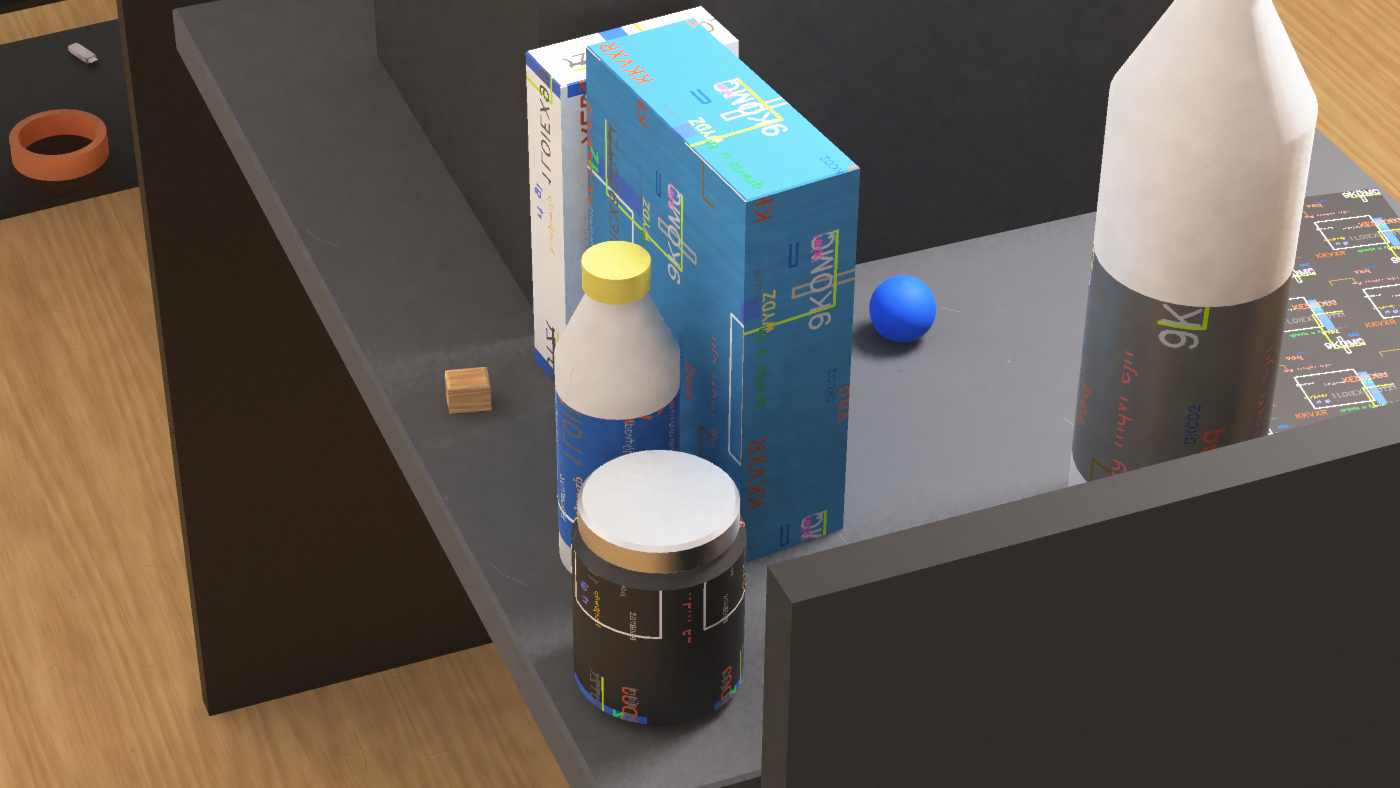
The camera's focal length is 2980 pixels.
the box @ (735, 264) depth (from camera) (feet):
4.2
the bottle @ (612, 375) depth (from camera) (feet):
4.3
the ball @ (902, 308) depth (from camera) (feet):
4.9
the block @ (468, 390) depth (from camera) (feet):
4.8
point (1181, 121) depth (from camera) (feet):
4.1
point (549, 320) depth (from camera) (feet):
4.8
